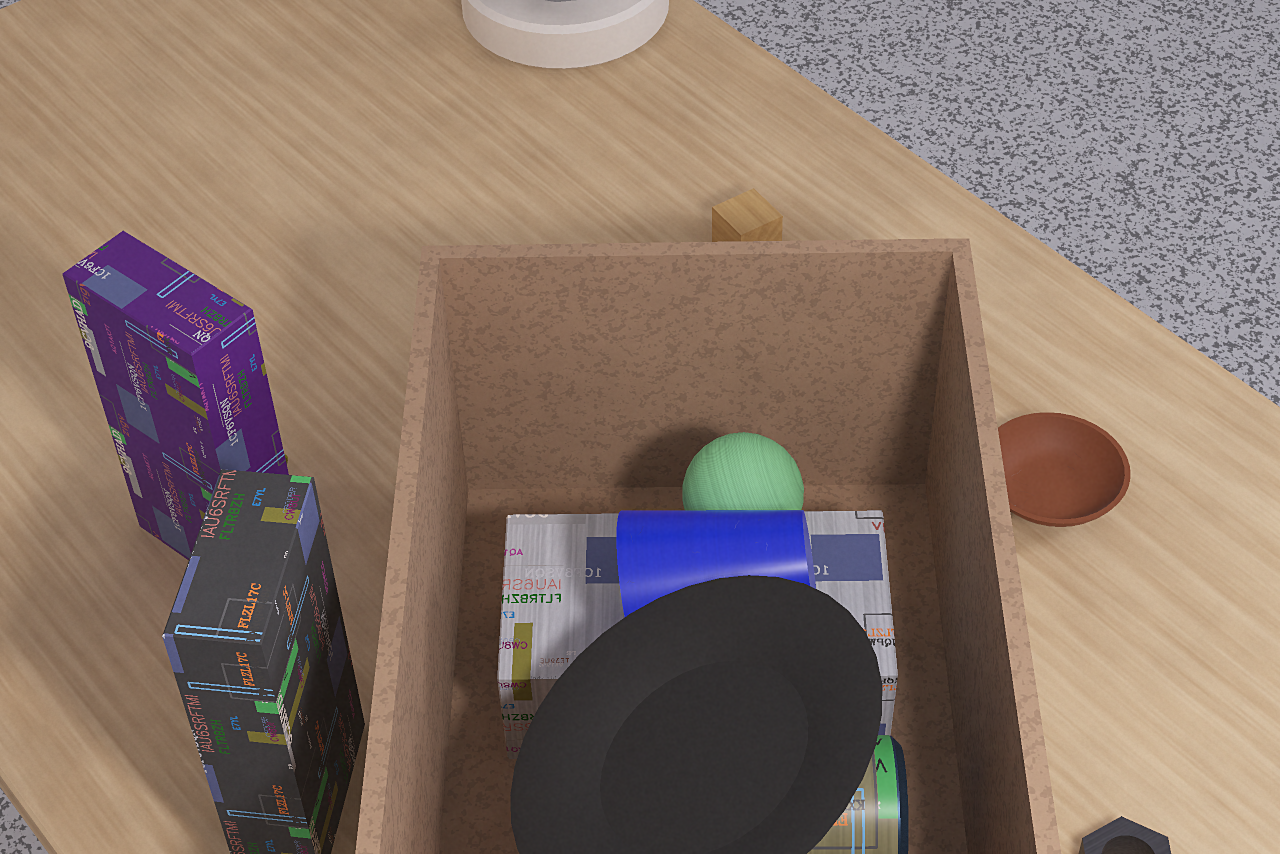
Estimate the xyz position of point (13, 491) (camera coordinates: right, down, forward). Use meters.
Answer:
(-0.336, 0.035, 1.133)

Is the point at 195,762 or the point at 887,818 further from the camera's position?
the point at 195,762

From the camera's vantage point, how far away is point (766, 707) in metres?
0.858

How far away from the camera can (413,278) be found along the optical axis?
48.78 inches

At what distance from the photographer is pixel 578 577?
0.994m

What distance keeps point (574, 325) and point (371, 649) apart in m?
0.192

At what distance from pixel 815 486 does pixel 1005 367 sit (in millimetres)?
142

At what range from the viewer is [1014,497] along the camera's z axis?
43.64 inches

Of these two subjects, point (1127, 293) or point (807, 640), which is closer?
point (807, 640)

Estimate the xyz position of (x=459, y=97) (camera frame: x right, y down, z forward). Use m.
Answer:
(-0.116, -0.211, 1.352)

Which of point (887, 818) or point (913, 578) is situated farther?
point (913, 578)

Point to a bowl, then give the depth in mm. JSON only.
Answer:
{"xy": [1061, 469], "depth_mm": 1122}

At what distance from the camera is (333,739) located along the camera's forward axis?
96.4 centimetres

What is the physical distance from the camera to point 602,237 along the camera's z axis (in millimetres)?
1259

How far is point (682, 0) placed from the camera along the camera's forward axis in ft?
4.649

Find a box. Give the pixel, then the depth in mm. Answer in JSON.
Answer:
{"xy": [173, 382], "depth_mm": 972}

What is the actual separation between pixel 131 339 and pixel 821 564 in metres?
0.337

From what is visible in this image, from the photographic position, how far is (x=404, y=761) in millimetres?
855

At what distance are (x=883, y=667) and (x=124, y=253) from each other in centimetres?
40.0
